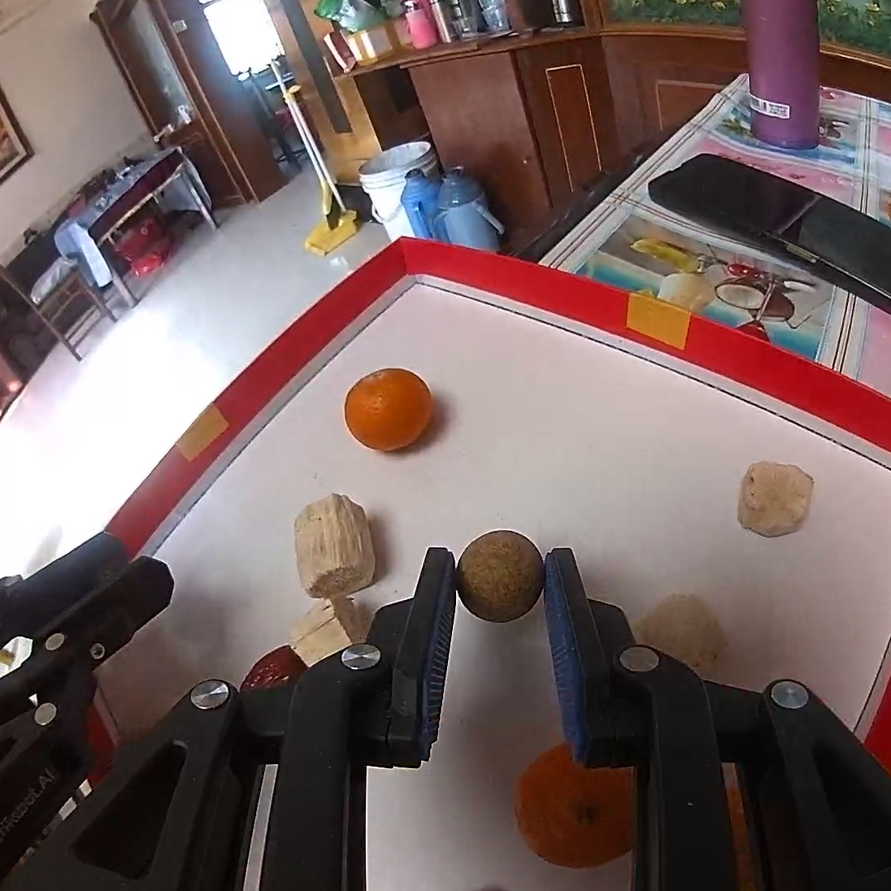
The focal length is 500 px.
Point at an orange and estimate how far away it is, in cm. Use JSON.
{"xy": [386, 406], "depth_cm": 16.6}
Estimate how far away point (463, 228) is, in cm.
144.2
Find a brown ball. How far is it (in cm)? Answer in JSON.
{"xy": [499, 571], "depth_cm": 11.4}
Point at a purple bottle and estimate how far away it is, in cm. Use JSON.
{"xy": [780, 83], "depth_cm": 26.8}
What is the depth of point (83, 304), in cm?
239.7
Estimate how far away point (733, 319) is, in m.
0.204
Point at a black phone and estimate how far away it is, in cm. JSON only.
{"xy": [739, 201], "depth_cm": 23.8}
